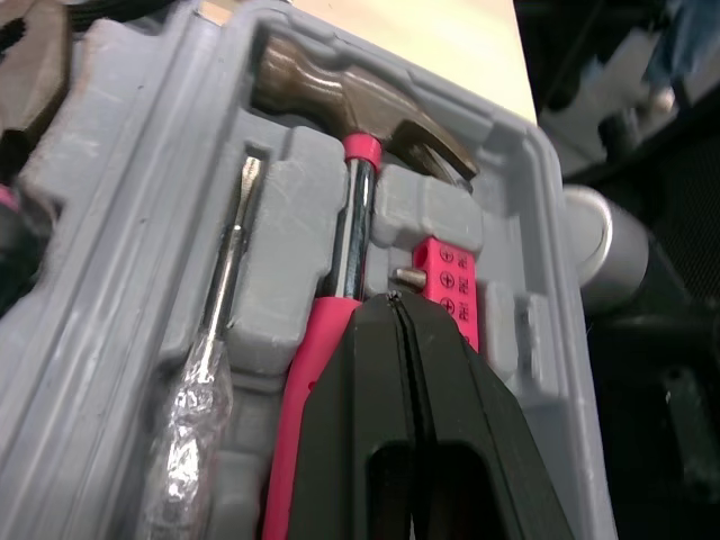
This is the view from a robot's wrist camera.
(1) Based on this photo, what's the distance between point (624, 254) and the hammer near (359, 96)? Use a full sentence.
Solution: The real-world distance between point (624, 254) and the hammer near (359, 96) is approximately 218 millimeters.
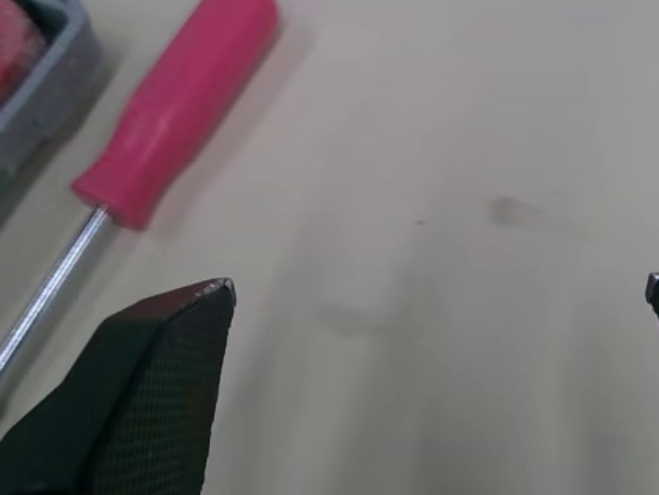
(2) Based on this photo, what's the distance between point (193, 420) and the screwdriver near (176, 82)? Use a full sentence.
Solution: The real-world distance between point (193, 420) and the screwdriver near (176, 82) is approximately 127 millimeters.
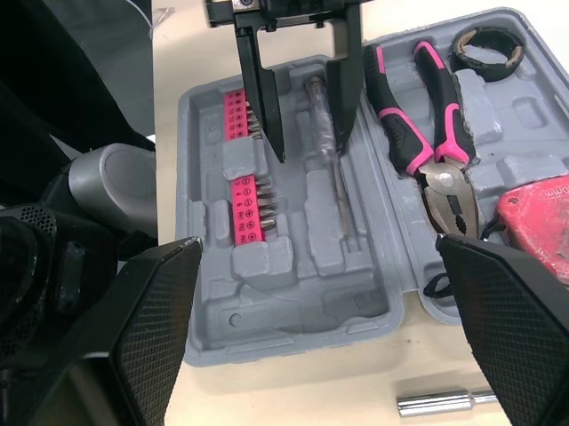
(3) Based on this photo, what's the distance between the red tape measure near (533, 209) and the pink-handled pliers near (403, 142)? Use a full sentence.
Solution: The real-world distance between the red tape measure near (533, 209) and the pink-handled pliers near (403, 142) is approximately 74 millimeters.
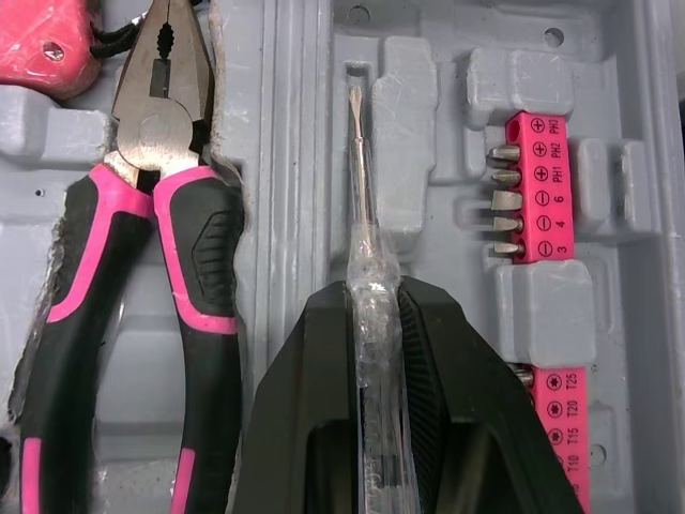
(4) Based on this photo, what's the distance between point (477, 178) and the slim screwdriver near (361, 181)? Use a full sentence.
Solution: The real-world distance between point (477, 178) and the slim screwdriver near (361, 181) is approximately 38 millimeters.
